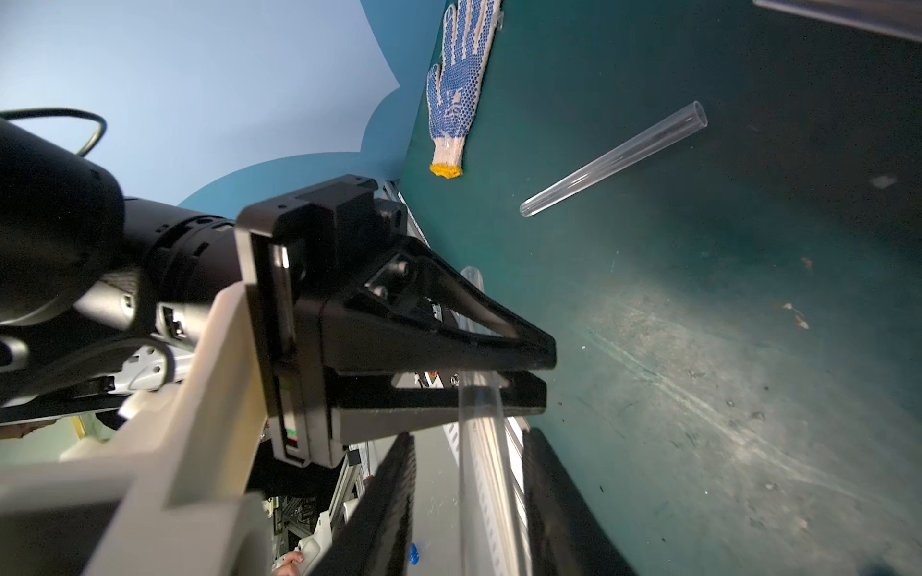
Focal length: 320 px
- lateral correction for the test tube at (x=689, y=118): Right
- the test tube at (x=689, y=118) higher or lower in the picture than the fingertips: Higher
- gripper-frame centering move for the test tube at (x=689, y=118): 0.135 metres right, 0.076 metres up
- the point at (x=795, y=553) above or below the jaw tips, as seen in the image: Below
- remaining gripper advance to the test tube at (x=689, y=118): 0.150 metres
